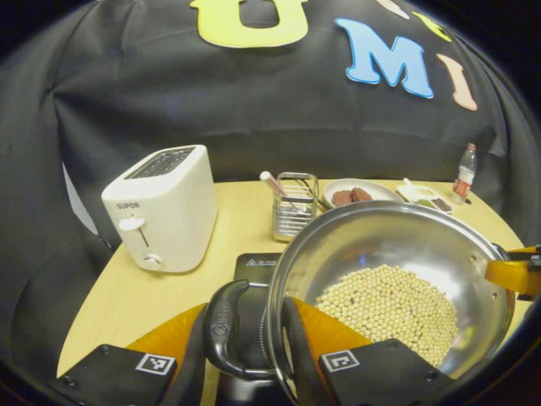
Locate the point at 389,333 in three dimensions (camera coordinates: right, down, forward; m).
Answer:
(0.124, 0.140, 0.140)

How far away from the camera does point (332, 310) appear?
0.18 meters

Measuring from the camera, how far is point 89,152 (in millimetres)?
464

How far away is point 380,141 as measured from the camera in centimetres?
58.4

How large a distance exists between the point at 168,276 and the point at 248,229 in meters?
0.19

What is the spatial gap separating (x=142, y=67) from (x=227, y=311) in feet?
2.19

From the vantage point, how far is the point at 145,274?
0.963 feet

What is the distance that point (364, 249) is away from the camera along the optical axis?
228 mm

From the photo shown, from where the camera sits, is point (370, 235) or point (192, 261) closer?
point (370, 235)

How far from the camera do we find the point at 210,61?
41.8 cm

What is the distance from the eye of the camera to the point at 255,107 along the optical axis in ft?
1.68

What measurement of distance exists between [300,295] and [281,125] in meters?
0.50

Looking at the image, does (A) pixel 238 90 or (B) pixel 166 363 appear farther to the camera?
(A) pixel 238 90

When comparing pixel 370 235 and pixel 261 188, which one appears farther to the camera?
pixel 261 188

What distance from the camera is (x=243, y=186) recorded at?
60.0 centimetres

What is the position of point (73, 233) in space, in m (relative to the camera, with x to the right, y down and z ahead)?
(-0.628, 0.105, 0.437)

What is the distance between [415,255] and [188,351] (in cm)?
27.4

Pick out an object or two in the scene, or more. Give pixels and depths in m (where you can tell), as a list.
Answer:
- wire rack (294,203)
- steel pot (387,236): 0.229 m
- white toaster (162,207): 0.225 m
- black induction cooktop (253,267)
